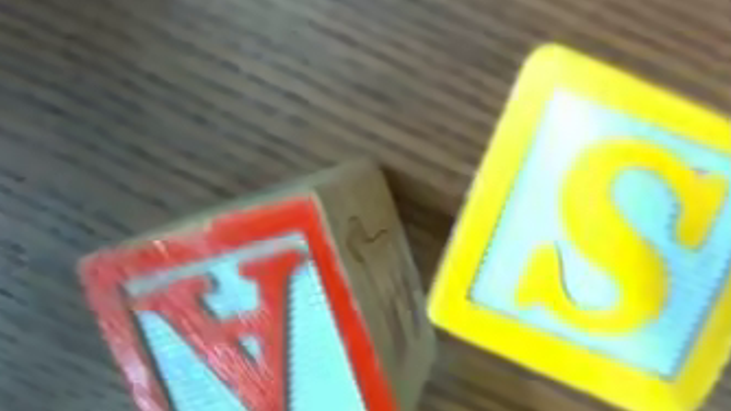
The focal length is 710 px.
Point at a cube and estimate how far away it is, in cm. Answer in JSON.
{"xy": [635, 215], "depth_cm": 6.8}
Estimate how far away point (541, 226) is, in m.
0.069
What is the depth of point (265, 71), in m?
0.097
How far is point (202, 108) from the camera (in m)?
0.100
